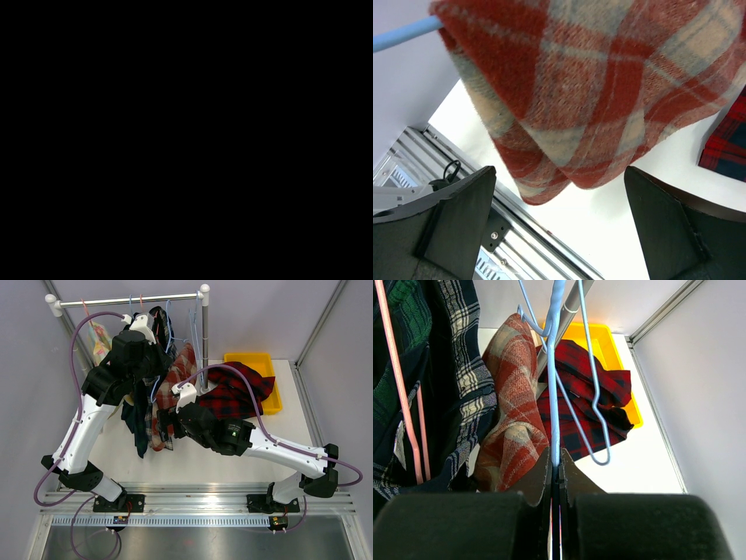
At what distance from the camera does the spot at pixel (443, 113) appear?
60.0 cm
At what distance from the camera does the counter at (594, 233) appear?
43.0 cm
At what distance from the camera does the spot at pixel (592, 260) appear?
42.0 cm
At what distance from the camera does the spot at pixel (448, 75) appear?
62.5 cm
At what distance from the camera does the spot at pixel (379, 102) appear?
52.7 cm
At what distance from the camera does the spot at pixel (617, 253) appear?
41.1 cm
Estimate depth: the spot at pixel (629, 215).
42.4 cm
